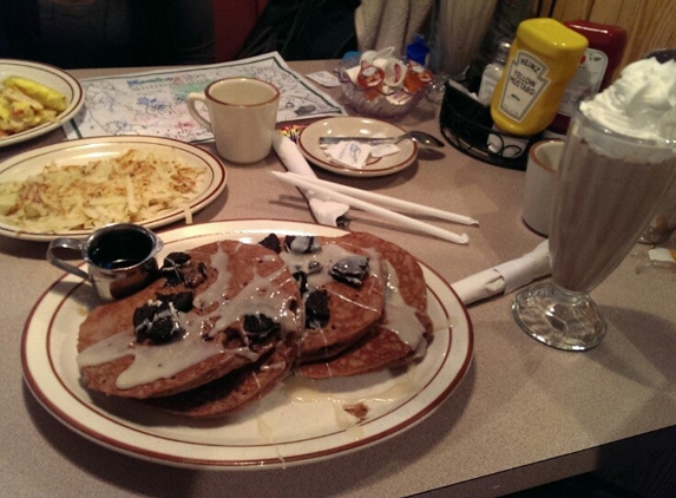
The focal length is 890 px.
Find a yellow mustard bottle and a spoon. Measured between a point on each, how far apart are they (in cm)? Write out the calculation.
Yellow mustard bottle: at (536, 76), depth ≈ 97.9 cm
Spoon: at (388, 139), depth ≈ 106.3 cm
Gap across the image ≈ 16.8 cm
Depth gap = 106.3 − 97.9 = 8.4 cm
Distance = √(gap across the image² + depth gap²) = √(16.8² + 8.4²) = 18.8 cm
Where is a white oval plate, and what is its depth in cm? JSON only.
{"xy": [258, 421], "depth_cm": 69.8}
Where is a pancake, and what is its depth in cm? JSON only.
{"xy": [205, 328], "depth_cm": 69.8}
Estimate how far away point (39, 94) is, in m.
1.05
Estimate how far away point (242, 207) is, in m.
0.94
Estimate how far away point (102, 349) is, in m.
0.70
